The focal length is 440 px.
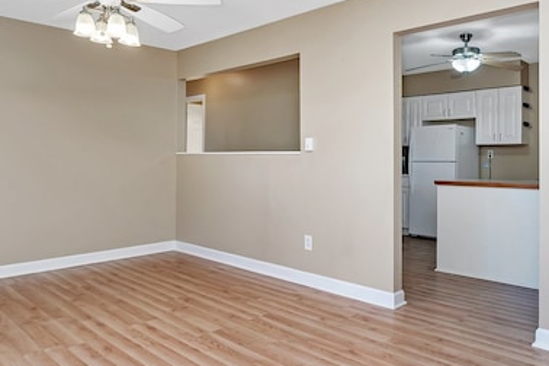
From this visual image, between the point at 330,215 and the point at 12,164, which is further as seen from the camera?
the point at 12,164

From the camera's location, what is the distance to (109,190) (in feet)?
17.2

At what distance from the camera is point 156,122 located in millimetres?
5594

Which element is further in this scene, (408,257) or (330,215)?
(408,257)

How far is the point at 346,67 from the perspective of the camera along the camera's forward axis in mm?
3665

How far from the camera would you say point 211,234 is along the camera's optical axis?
522 centimetres

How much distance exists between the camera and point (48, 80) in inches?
190

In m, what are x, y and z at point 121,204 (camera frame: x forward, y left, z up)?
(5.33, 1.74, -0.25)

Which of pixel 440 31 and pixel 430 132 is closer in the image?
pixel 440 31

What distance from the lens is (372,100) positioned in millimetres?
3472

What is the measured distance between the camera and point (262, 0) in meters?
3.75

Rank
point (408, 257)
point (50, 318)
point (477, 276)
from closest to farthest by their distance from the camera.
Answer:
point (50, 318)
point (477, 276)
point (408, 257)

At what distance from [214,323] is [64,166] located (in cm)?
274

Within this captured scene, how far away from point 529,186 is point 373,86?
66.8 inches

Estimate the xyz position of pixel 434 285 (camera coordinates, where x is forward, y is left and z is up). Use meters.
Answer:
(3.94, -1.49, -0.95)

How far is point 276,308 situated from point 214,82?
4.06 metres

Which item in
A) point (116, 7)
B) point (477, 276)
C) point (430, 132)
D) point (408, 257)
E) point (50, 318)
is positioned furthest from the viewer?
point (430, 132)

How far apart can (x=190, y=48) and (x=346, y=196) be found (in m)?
2.95

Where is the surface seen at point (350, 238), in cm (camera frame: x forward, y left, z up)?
(368, -65, -47)

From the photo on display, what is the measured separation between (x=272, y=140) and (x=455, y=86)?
2865 mm

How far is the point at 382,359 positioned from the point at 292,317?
0.89 metres

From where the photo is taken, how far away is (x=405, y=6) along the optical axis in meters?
3.22

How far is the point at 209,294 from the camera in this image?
12.7 feet
